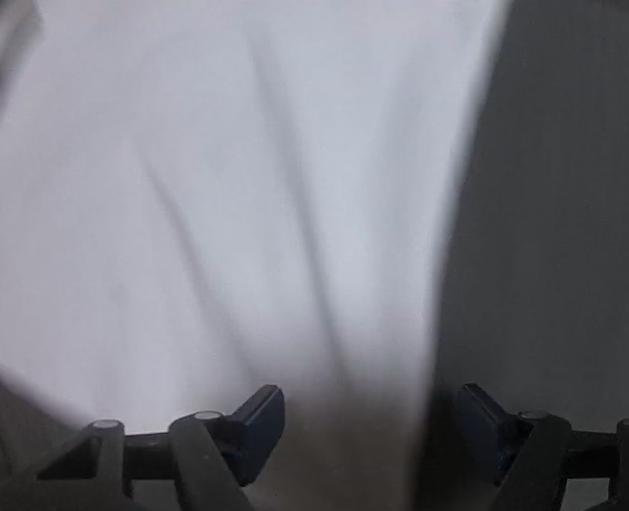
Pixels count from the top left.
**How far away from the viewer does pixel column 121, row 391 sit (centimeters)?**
24.1 centimeters

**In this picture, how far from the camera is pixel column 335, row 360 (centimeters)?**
20.0 centimeters

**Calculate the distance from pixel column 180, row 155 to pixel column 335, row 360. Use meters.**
0.155 meters

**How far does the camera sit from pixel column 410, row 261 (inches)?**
7.8 inches

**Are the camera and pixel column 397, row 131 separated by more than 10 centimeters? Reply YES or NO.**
YES

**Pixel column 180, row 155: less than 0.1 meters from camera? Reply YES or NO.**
NO

